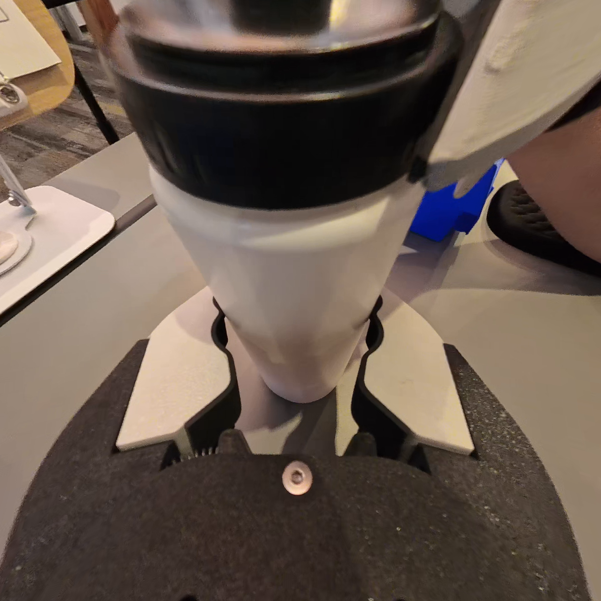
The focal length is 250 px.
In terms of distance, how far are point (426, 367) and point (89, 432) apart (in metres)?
0.092

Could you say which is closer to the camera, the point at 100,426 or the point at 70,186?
the point at 100,426

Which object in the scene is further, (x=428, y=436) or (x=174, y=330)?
(x=174, y=330)

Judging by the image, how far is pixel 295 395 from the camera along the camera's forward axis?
0.160 m

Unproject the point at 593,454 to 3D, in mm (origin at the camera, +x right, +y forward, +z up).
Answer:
(215, 185, -113)

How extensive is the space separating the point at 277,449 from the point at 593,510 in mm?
215

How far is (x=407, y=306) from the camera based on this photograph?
0.109 metres

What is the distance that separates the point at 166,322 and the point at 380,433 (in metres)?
0.082

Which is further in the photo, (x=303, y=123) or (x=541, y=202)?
(x=541, y=202)

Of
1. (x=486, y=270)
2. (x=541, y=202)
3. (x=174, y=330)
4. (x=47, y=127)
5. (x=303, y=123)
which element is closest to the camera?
(x=303, y=123)

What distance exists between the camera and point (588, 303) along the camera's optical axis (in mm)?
253

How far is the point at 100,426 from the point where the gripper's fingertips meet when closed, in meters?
0.103

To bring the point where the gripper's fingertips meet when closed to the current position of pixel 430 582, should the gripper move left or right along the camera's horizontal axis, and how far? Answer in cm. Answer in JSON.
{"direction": "right", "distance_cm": 2.1}

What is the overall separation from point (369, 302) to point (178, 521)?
72mm

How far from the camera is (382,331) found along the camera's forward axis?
0.095m

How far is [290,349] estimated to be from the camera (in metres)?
0.096

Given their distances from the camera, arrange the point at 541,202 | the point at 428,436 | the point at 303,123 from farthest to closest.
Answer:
1. the point at 541,202
2. the point at 428,436
3. the point at 303,123

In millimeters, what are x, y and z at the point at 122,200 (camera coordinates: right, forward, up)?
(-238, 338, 134)

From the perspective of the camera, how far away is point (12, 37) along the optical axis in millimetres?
191

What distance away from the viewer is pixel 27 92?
8.05 inches

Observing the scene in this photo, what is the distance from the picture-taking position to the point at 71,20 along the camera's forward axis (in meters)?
2.925

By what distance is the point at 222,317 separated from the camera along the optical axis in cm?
10.1

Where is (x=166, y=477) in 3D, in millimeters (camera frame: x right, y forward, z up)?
(-26, 49, -34)

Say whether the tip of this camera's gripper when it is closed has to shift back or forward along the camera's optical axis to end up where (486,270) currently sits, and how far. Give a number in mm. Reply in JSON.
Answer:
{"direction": "forward", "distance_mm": 131}

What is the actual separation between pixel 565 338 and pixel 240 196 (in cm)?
32.2

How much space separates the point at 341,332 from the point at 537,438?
212 millimetres

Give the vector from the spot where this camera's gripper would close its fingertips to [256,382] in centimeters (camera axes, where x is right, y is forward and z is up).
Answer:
(-3.6, 6.8, -7.7)
